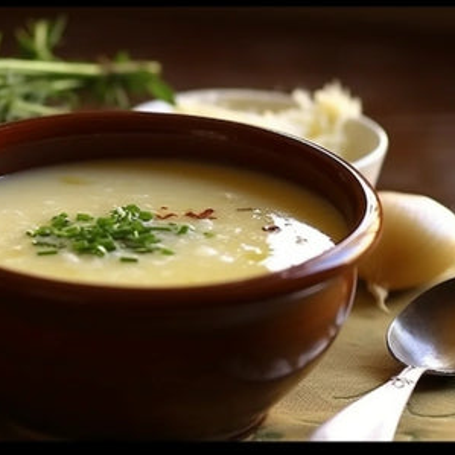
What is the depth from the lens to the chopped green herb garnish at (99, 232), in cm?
51.1
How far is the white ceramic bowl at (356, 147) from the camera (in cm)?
69.6
